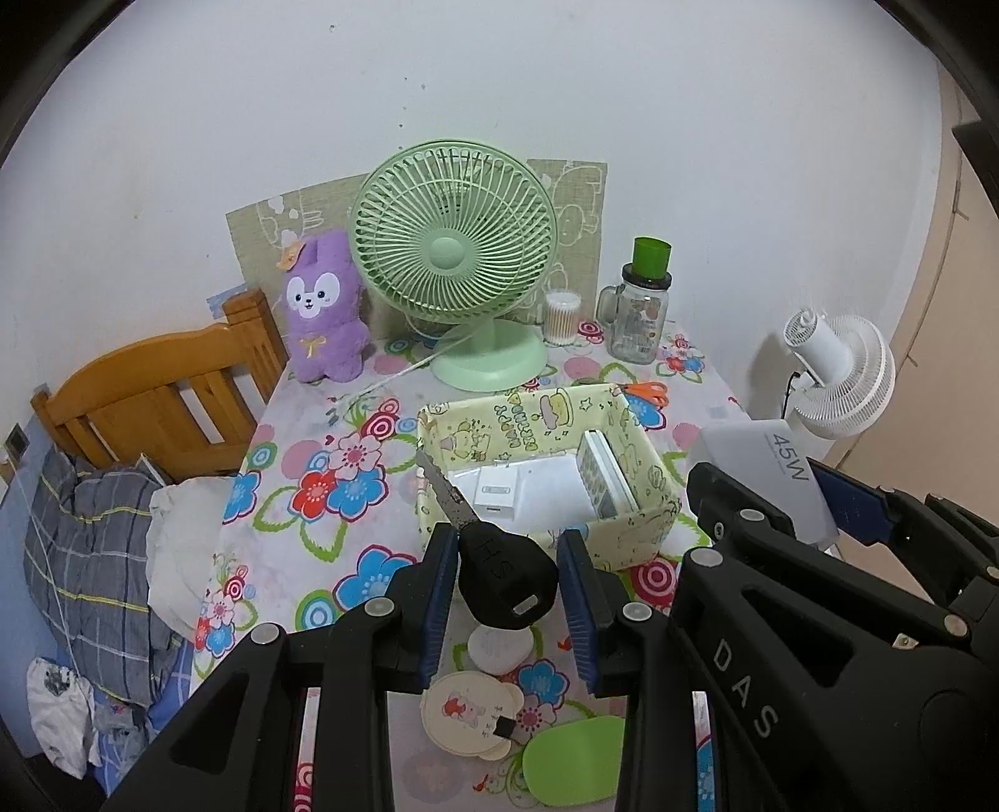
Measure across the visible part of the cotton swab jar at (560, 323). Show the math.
True size ≈ 8.9 cm
Edges: (559, 346), (563, 289)
Apparent size = √((563 - 559)² + (346 - 289)²) = 57 px
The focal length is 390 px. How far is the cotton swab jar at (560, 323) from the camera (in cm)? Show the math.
Distance = focal length × true size / apparent size = 390 × 8.9 / 57 = 60.9 cm
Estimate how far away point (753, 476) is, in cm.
11.2
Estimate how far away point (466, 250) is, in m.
0.332
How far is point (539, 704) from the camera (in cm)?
24.9
